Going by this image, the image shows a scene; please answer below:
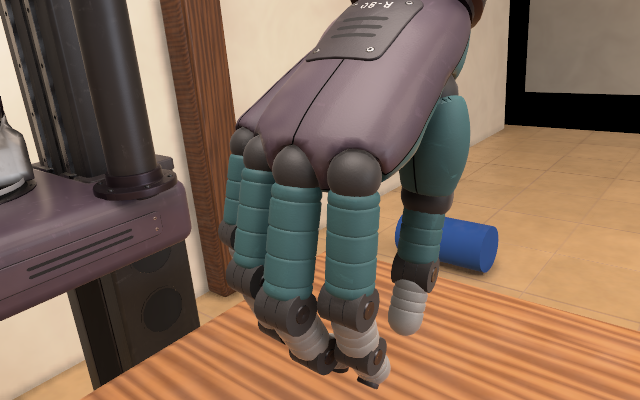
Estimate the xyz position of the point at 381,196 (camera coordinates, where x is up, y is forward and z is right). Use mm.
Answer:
(22, 3174, 379)

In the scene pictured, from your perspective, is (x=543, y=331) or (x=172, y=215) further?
(x=172, y=215)

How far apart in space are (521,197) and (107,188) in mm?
2798

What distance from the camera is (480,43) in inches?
155.25

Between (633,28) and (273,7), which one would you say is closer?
(273,7)

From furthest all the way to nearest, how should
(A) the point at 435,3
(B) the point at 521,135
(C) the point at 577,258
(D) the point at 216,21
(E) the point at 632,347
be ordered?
1. (B) the point at 521,135
2. (C) the point at 577,258
3. (D) the point at 216,21
4. (E) the point at 632,347
5. (A) the point at 435,3

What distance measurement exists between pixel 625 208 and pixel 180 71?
91.90 inches

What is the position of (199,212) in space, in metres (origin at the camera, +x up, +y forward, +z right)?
(-0.050, 2.054, -0.481)

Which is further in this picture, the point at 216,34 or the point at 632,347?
the point at 216,34

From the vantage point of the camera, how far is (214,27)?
72.79 inches

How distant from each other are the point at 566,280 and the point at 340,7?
165.3cm

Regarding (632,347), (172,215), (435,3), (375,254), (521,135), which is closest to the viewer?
(375,254)

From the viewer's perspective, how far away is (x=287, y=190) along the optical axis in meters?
0.17

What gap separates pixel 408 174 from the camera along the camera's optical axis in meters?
0.21

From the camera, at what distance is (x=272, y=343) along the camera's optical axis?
0.50m

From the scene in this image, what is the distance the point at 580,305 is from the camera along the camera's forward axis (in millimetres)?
1898

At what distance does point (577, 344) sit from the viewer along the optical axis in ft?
1.53

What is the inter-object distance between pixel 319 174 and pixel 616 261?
2396 millimetres

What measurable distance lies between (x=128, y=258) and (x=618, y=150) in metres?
3.96

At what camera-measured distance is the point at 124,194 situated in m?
0.53

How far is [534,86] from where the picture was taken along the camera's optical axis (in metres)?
6.25

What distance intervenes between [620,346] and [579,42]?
20.556 feet

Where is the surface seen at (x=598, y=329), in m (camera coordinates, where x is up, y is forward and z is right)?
(-0.122, 0.484, 0.262)
